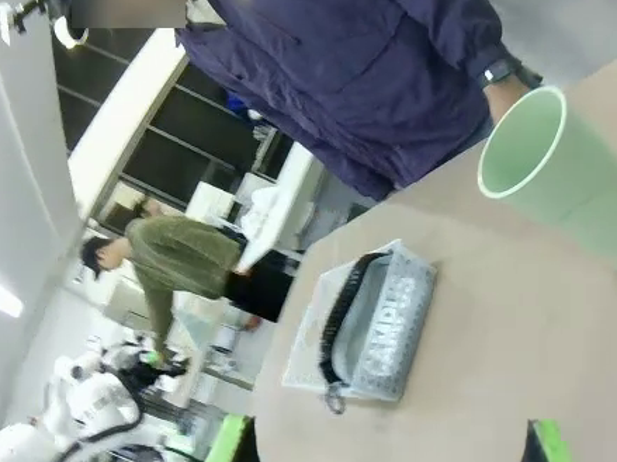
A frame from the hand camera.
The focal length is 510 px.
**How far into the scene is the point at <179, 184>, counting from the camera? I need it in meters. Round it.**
6.2

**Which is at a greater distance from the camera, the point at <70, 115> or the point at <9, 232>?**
point at <70, 115>

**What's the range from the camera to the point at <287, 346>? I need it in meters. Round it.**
1.2

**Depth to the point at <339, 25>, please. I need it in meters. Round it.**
0.7

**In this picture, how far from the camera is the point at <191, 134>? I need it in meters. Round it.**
6.2

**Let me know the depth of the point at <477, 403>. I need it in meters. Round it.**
0.5

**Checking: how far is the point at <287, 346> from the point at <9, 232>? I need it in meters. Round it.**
3.4

